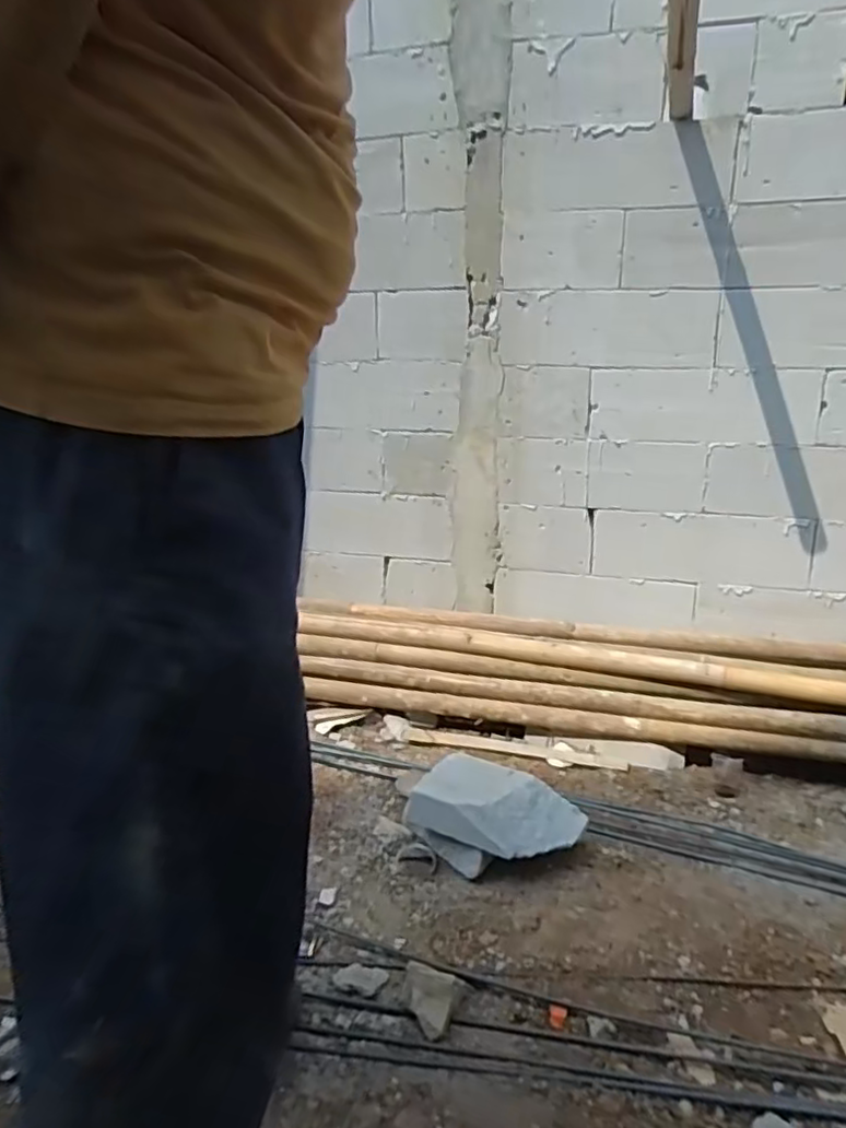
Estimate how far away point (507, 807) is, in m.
1.32
